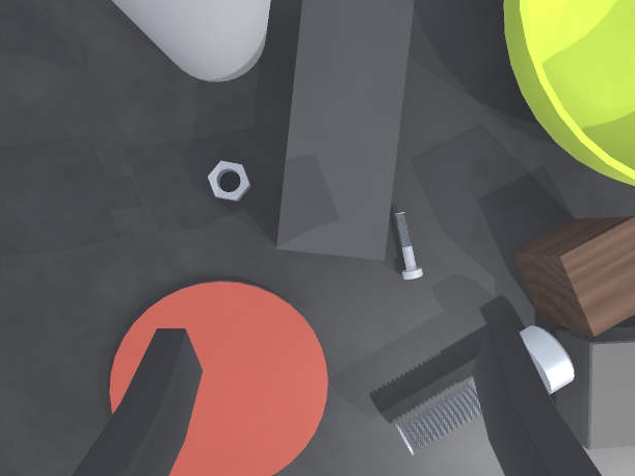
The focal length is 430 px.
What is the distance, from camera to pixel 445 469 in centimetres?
21.2

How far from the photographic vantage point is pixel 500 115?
0.694 feet

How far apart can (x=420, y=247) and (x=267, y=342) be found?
8.7 centimetres

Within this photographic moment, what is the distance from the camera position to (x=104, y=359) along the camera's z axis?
0.199m

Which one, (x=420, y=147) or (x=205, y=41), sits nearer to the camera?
(x=205, y=41)

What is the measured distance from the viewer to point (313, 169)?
0.589 feet

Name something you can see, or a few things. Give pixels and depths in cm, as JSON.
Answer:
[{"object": "bolt", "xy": [407, 250], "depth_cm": 20.2}, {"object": "block", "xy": [344, 120], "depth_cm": 18.0}, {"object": "coaster", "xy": [240, 380], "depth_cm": 20.0}, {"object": "nut", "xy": [220, 172], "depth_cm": 19.4}, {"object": "bowl", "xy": [619, 71], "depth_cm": 21.2}]

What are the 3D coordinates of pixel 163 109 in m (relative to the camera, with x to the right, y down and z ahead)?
(-0.069, -0.058, 0.200)

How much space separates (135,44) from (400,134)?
127 millimetres

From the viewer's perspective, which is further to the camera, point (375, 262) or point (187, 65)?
point (375, 262)

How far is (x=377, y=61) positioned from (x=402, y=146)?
43 mm

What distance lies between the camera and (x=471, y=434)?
21.3 cm

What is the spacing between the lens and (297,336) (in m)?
0.202

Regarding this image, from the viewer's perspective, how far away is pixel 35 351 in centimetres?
19.7

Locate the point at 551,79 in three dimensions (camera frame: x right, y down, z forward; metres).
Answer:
(0.116, -0.078, 0.208)

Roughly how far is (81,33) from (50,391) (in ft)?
0.524

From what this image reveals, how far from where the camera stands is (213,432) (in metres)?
0.199

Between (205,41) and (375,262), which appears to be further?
(375,262)
